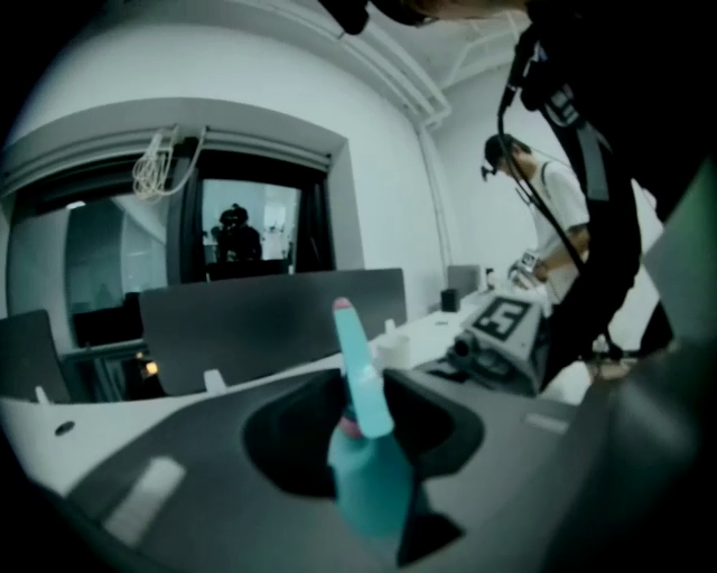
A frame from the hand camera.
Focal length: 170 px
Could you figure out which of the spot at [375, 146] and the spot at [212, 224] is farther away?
The spot at [375, 146].
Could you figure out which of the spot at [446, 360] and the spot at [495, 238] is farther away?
The spot at [495, 238].
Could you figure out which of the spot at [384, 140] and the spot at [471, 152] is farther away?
The spot at [471, 152].
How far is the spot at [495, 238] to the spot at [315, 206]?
1632mm.
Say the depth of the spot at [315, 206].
954mm.
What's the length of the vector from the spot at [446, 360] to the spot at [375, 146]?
1260mm.
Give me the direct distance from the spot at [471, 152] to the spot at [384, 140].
1086mm.
